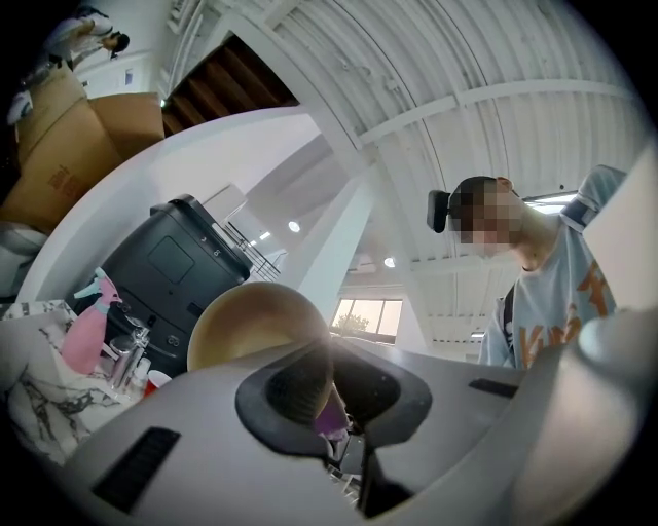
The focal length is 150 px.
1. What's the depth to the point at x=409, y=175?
Maybe 145.7cm.
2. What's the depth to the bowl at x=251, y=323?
Maybe 12.2cm.
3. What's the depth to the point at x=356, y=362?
Maybe 8.0cm.
